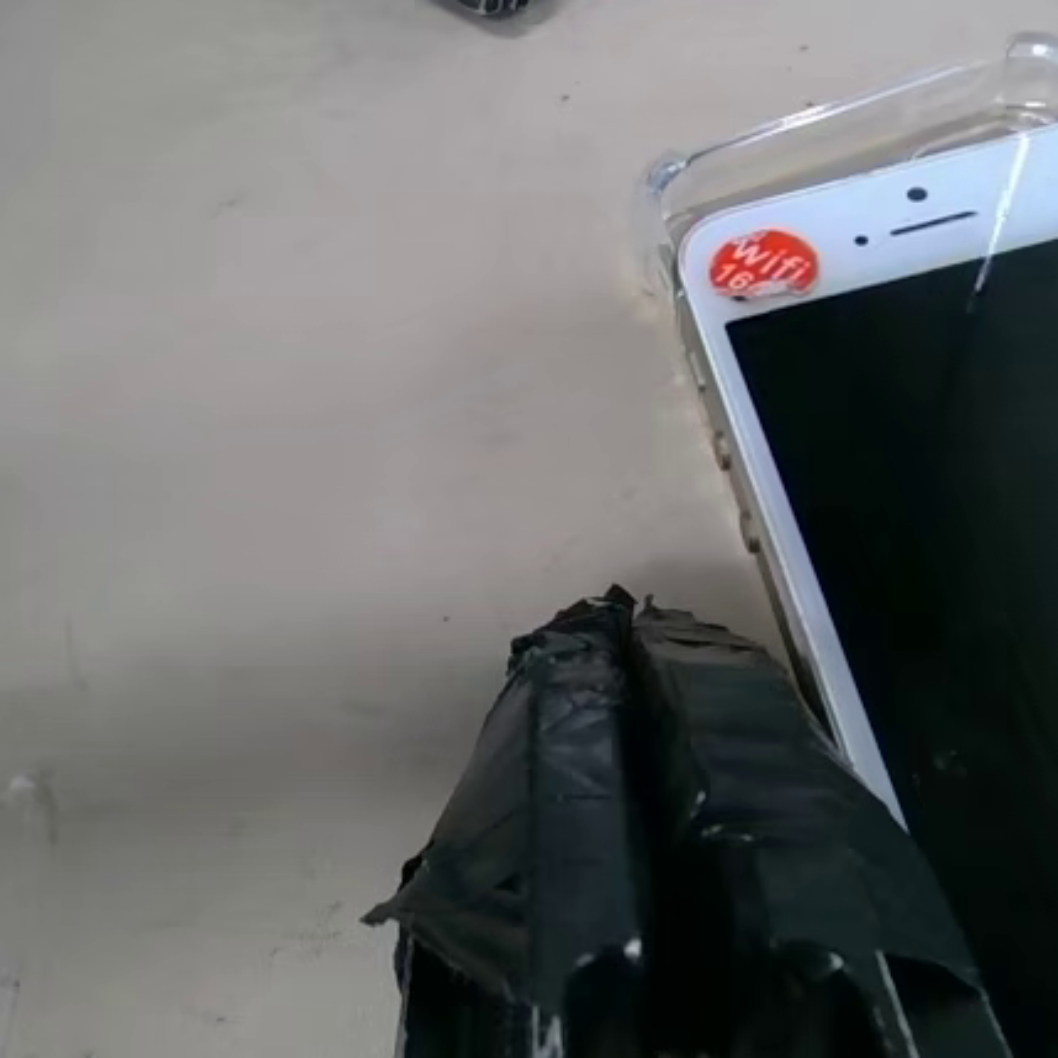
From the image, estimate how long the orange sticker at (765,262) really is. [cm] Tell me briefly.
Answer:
The longest measurement of the orange sticker at (765,262) is around 1.2 centimeters.
